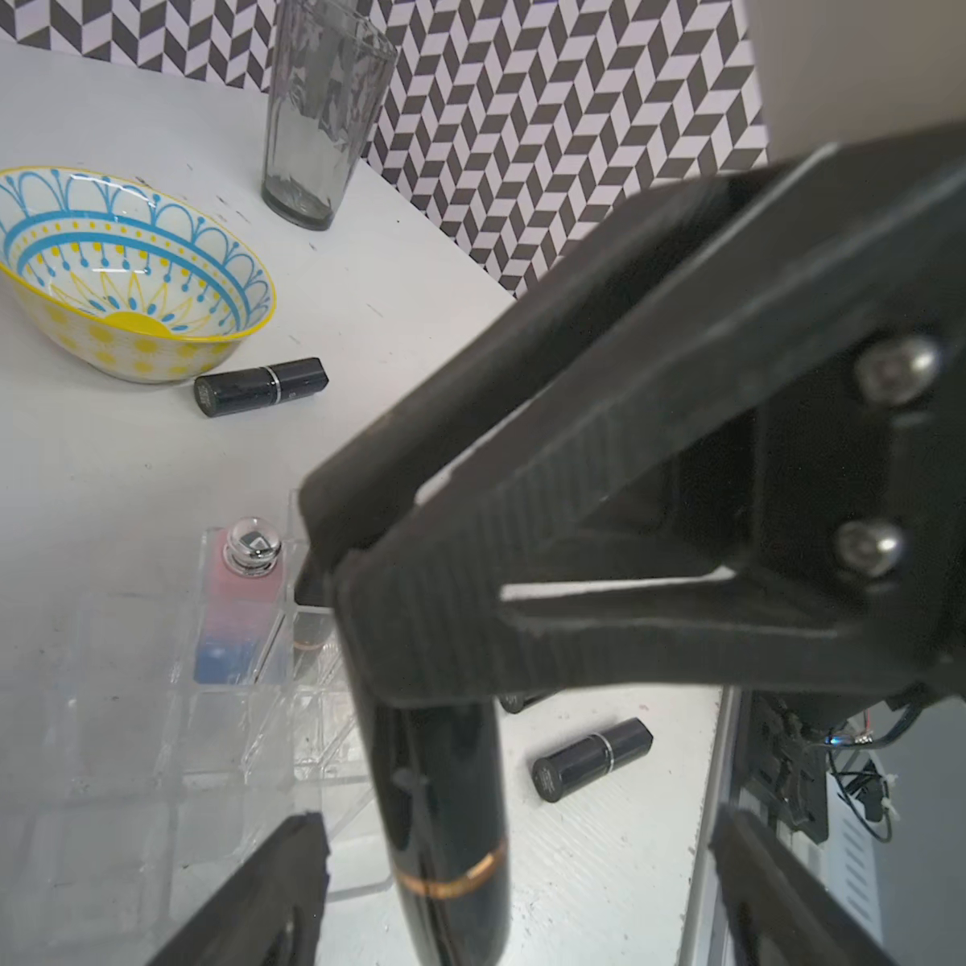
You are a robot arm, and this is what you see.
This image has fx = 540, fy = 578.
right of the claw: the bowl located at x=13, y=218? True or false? false
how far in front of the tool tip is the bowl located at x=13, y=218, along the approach Something like 216 mm.
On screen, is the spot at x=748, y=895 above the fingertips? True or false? False.
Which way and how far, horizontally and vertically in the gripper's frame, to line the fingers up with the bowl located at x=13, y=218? Go 222 mm left and 91 mm up.
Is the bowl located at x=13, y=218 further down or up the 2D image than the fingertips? In the 2D image, the bowl located at x=13, y=218 appears further up.
